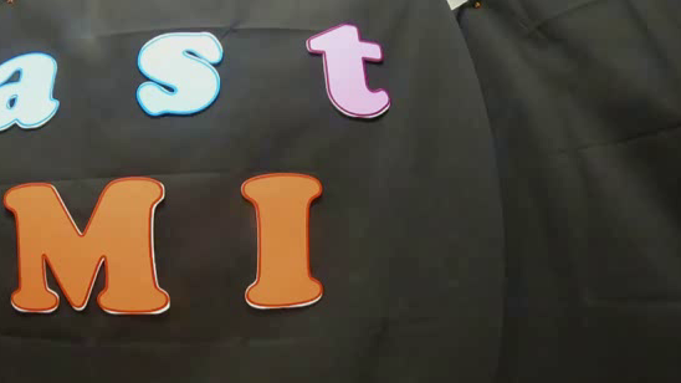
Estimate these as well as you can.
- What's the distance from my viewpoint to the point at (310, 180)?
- around 833 mm
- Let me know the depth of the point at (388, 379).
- around 829 mm
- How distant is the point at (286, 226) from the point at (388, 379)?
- around 471 mm
